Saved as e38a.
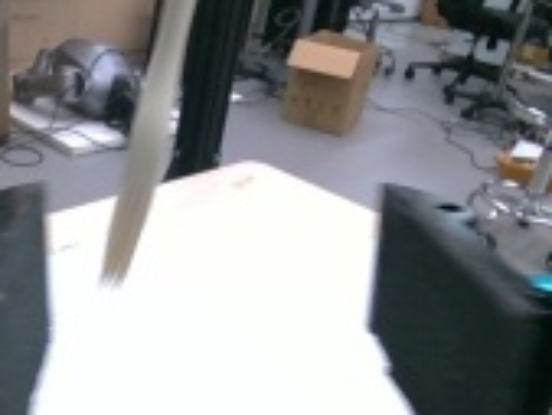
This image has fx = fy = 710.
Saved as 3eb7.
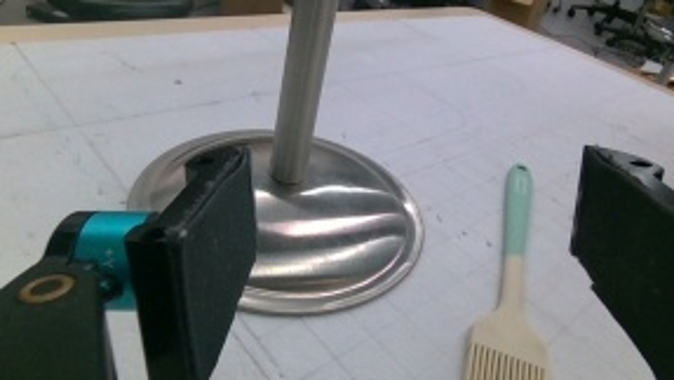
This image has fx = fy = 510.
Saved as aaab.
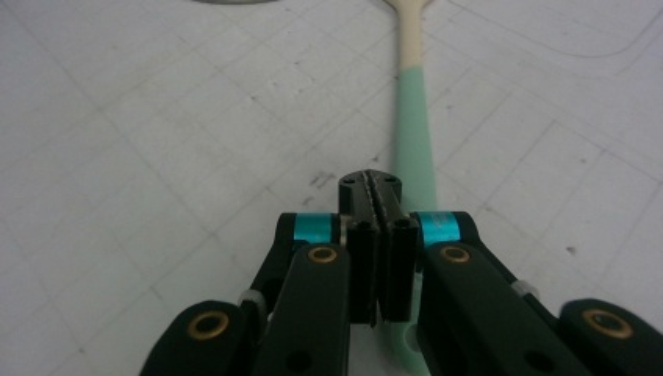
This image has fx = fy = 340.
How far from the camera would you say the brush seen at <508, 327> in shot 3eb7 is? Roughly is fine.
approximately 0.2m
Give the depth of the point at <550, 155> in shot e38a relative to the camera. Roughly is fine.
approximately 2.5m
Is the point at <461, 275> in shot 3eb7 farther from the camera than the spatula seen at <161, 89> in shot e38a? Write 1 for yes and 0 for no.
1
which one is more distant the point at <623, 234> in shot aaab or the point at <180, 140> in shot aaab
the point at <180, 140> in shot aaab
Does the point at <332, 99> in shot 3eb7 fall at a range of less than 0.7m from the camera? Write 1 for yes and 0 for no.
1
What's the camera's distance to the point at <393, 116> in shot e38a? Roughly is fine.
approximately 3.7m
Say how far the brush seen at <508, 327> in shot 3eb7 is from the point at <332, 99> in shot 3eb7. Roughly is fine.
approximately 0.2m
